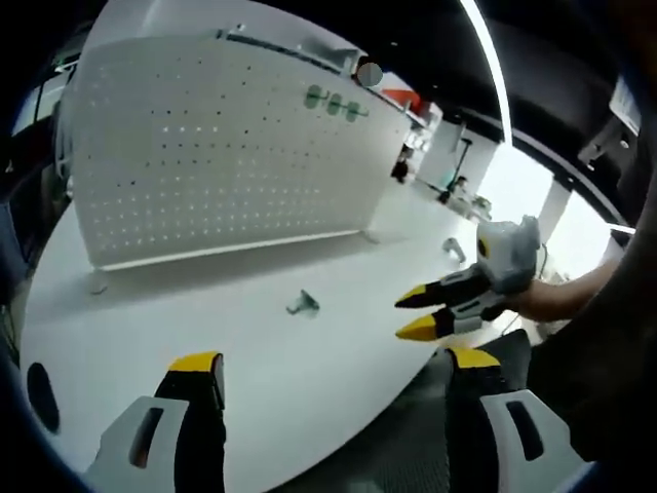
### is the surface at [206, 90] further away than 9 cm from cam
yep

### What's farther from the viewpoint: the surface at [305, 429] or the surface at [233, 87]? Use a full sentence.
Between the surface at [305, 429] and the surface at [233, 87], the greater distance from the camera belongs to the surface at [233, 87].

### How far is the surface at [206, 90] away from the surface at [302, 396]? Use a full sentence.
The 3D distance between the surface at [206, 90] and the surface at [302, 396] comes to 42.7 cm.

### Is the surface at [302, 396] farther from the camera than the surface at [271, 188]?
nope

### Which object lies further away from the lens, the surface at [382, 262] or the surface at [481, 236]? Use a full sentence.
Between the surface at [481, 236] and the surface at [382, 262], the one that lies farther from the camera is the surface at [382, 262].

### What's the length of the vector from the surface at [271, 188] to the surface at [382, 262]? Use a full sentence.
As the crow flies, the surface at [271, 188] to the surface at [382, 262] is 33.1 cm.

### Give the 3D distance separating the surface at [305, 429] and the surface at [481, 236]. Use a full sentence.
A straight line from the surface at [305, 429] to the surface at [481, 236] would be 29.4 cm long.

